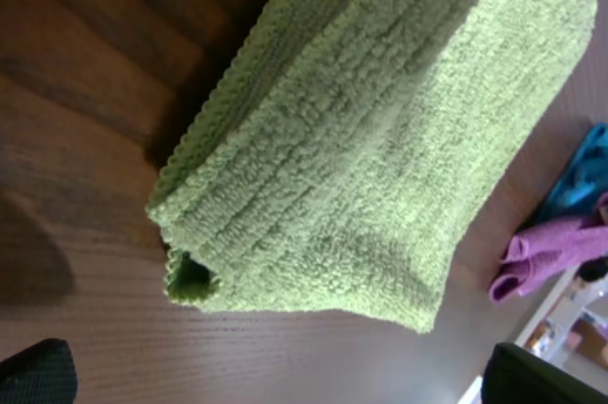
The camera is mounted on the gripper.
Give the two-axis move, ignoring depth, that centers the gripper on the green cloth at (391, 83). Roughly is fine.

Lining up the fingers on the green cloth means moving them 1 inch to the right and 2 inches up.

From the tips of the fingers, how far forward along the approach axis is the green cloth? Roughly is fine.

Measured along the approach axis, the fingertips are short of the green cloth by 1 inch.

